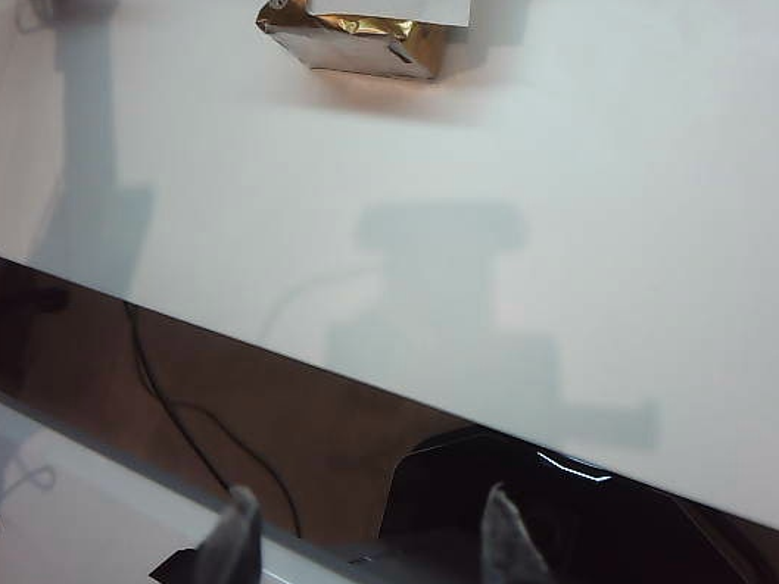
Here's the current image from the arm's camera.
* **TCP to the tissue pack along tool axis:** 310 mm.
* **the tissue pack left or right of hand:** Left.
